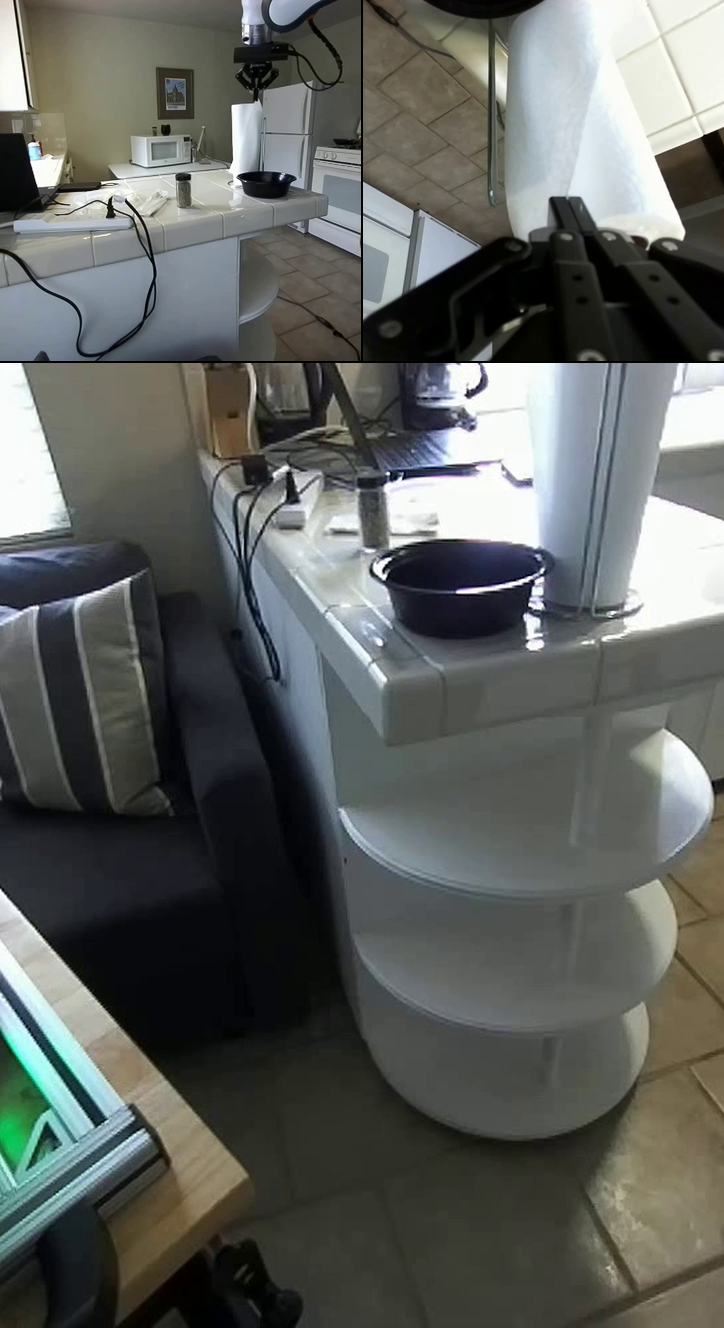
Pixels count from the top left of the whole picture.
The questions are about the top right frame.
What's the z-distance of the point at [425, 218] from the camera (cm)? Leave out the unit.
229.5
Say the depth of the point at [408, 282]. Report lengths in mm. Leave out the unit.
2012
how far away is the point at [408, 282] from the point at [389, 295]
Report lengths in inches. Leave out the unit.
5.6
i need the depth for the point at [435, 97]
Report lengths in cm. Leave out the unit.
163.8
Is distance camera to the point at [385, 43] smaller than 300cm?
Yes
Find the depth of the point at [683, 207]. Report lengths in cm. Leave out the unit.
253.6
